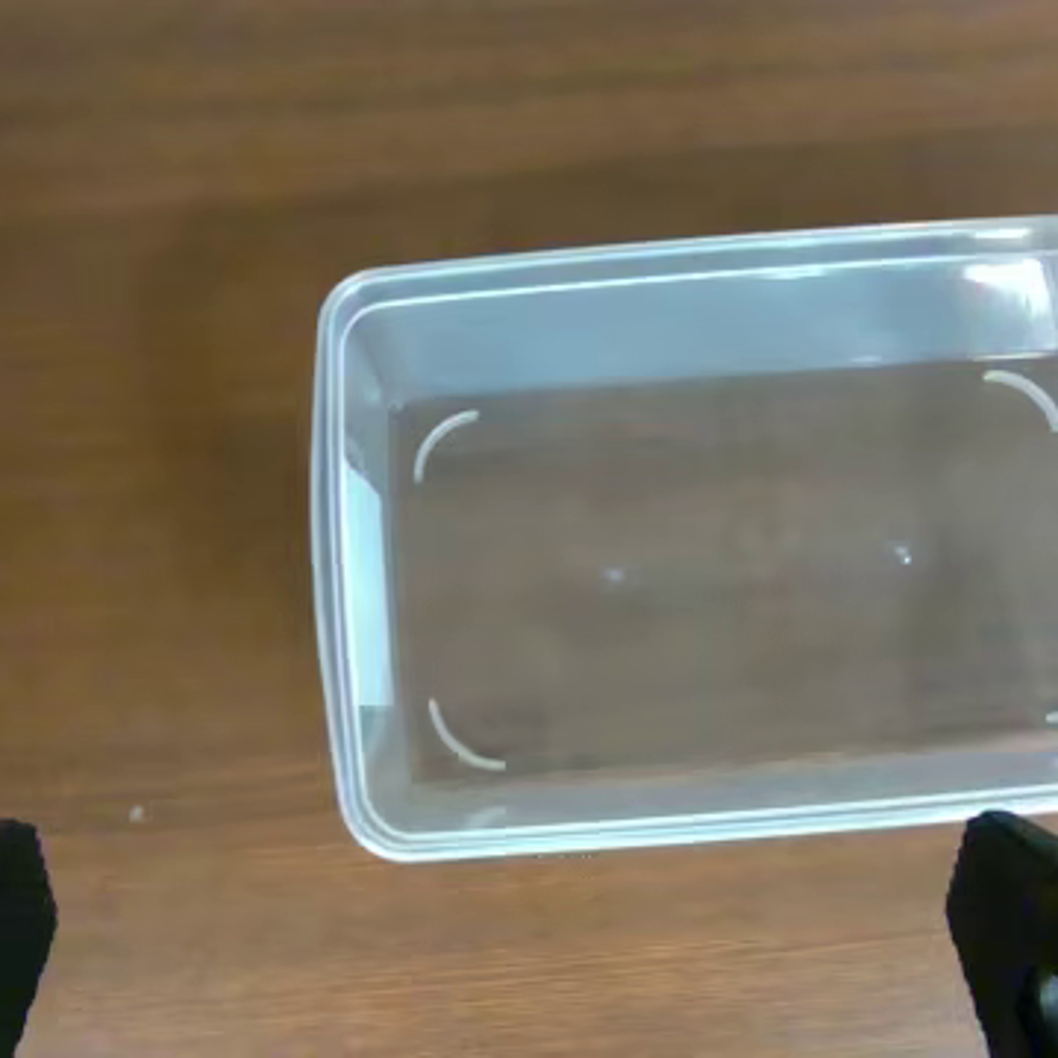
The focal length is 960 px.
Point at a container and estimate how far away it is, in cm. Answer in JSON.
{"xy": [841, 530], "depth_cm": 39.2}
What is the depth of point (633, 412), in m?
0.402
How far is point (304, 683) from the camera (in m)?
0.381
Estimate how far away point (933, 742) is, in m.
0.375
